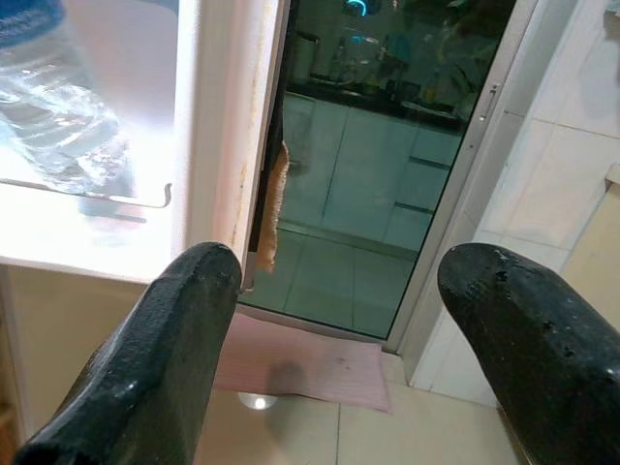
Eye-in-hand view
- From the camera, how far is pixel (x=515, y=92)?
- 84.3 centimeters
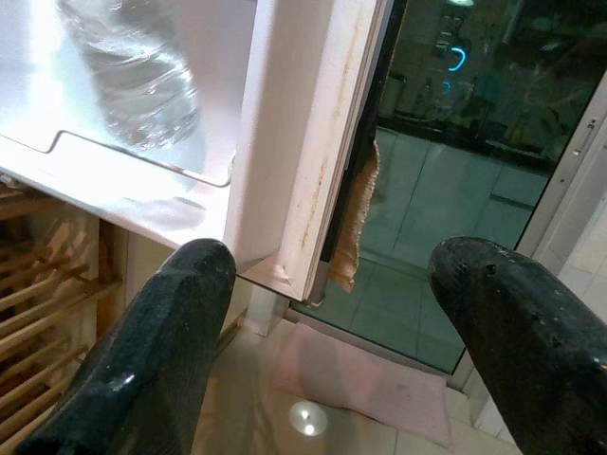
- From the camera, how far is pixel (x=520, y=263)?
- 7.6 centimeters
